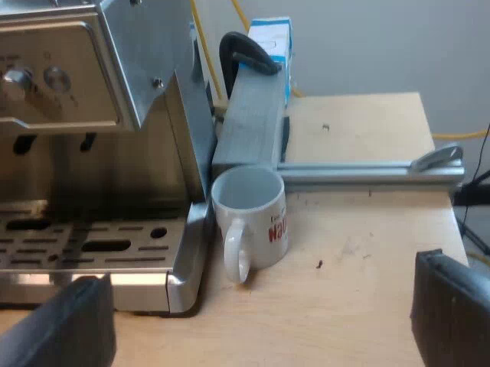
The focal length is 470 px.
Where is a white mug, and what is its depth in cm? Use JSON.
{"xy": [249, 218], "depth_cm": 48.9}
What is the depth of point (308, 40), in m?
1.244
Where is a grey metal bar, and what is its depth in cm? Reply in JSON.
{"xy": [253, 122], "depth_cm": 65.8}
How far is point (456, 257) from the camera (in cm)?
52.8
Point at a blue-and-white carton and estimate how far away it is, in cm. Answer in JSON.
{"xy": [269, 37], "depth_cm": 88.5}
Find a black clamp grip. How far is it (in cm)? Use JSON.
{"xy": [245, 54], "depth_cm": 79.2}
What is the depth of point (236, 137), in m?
0.630
